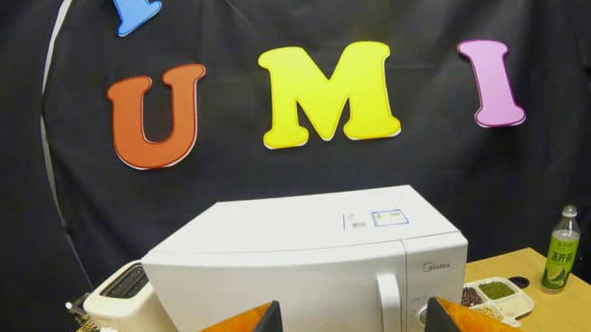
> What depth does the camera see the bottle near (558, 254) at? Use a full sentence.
The bottle near (558, 254) has a depth from the camera of 32.8 centimetres.
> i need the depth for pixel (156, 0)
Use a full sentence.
The camera depth at pixel (156, 0) is 67.6 centimetres.
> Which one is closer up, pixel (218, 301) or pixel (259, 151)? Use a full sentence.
Measured from the camera, the closer of pixel (218, 301) and pixel (259, 151) is pixel (218, 301).
